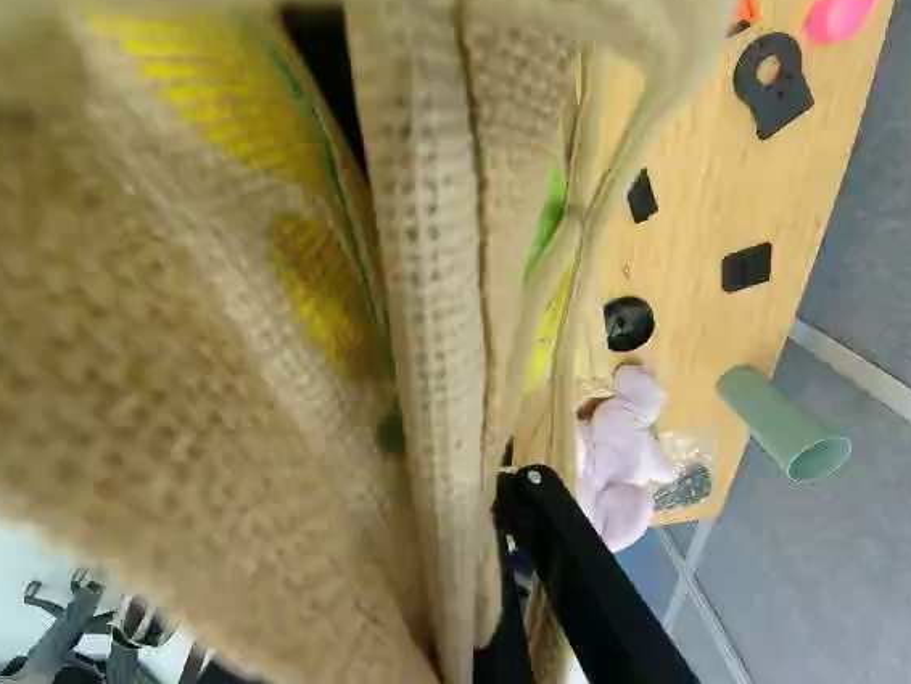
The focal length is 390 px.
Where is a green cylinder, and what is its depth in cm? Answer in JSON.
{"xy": [808, 451], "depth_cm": 54.7}
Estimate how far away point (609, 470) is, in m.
0.562
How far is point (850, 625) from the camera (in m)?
0.624
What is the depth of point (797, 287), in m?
0.574
